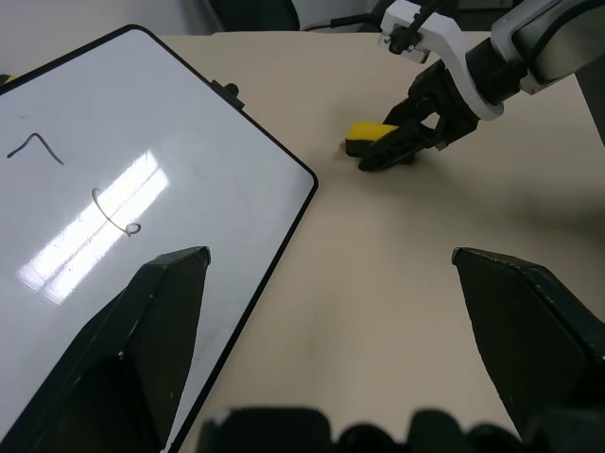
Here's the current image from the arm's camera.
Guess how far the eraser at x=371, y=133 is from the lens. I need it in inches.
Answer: Approximately 14.0 in.
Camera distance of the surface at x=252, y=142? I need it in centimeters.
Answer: Approximately 31.8 cm.
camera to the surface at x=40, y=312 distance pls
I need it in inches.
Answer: Approximately 7.5 in.
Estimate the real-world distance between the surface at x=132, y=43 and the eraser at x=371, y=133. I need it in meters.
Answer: Approximately 0.215 m.
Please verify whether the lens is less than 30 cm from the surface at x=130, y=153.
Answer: Yes.
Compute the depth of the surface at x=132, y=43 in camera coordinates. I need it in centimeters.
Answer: Approximately 27.5 cm.
